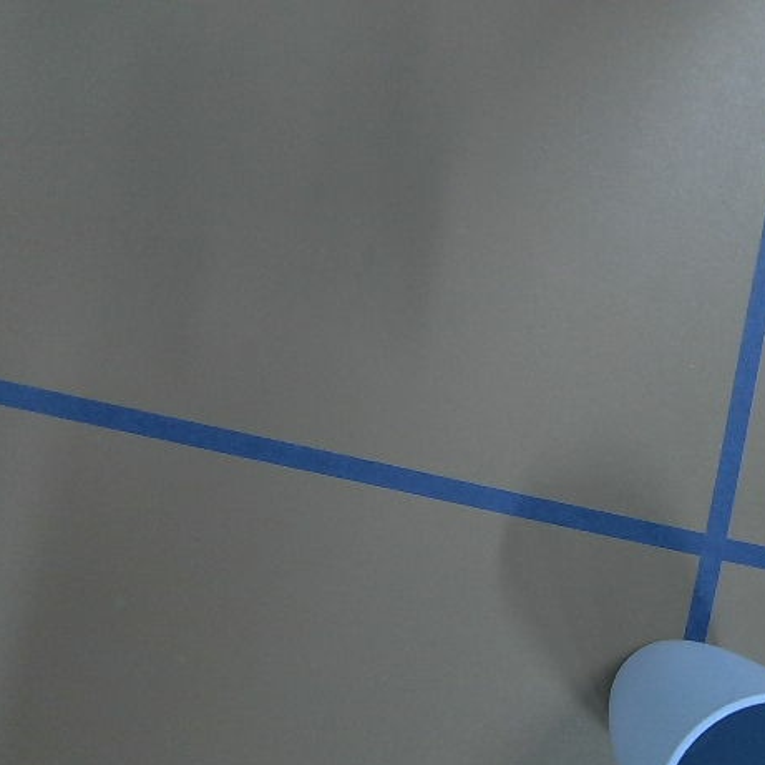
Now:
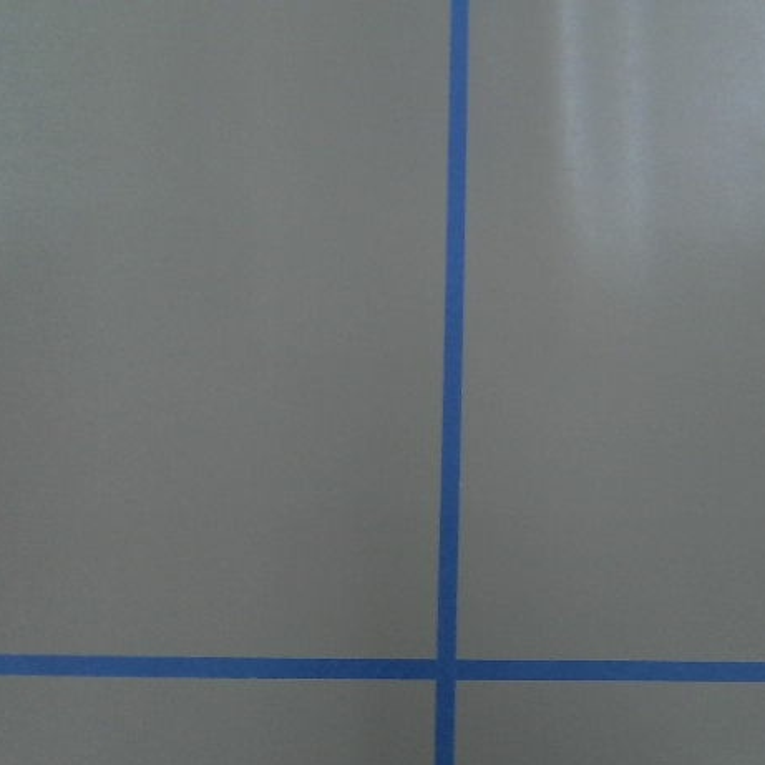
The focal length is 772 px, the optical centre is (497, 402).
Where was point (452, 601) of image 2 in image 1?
out of view
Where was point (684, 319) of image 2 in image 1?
out of view
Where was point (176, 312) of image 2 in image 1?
out of view
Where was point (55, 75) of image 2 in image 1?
out of view
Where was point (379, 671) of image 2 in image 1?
out of view
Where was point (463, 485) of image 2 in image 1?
out of view
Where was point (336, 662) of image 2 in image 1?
out of view
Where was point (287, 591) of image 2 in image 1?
out of view
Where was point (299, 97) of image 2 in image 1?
out of view
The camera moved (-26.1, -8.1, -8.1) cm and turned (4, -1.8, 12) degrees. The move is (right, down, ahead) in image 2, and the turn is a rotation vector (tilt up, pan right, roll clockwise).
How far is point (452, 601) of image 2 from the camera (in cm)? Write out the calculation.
Match in image 1: out of view, so can't triangulate
Estimated depth ~ 40.0 cm
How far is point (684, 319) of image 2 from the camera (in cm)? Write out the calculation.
Match in image 1: out of view, so can't triangulate
Estimated depth ~ 42.4 cm
